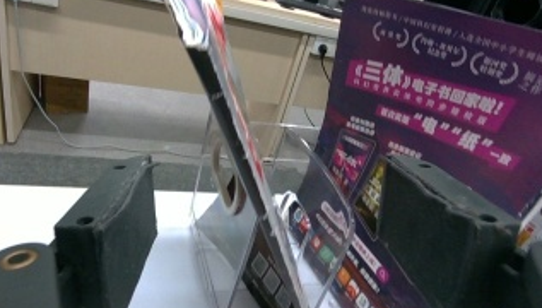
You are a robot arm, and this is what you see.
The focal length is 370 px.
Distance from camera: which is greater, the point at <183, 112> or the point at <209, 72>? Use a full sentence. Between the point at <209, 72> and the point at <183, 112>, the one that lies farther from the camera is the point at <183, 112>.
The point at <14, 166> or the point at <493, 60>: which one is farther away from the camera? Use a full sentence. Comparing the point at <493, 60> and the point at <14, 166>, the more distant object is the point at <14, 166>.
How far away does the point at <29, 238> sit from the point where this was shot (cm)? Use a full sentence. Relative to the camera, the point at <29, 238> sits at a depth of 31.6 centimeters.
Depth of the point at <385, 45> from the viewer (cm)? Use a full sentence. Measured from the camera, the point at <385, 45> is 30.0 centimeters away.
Camera-to-point at <453, 153> range (cm)? Use a full sentence. The z-distance from the camera to the point at <453, 153> is 27.5 centimeters.
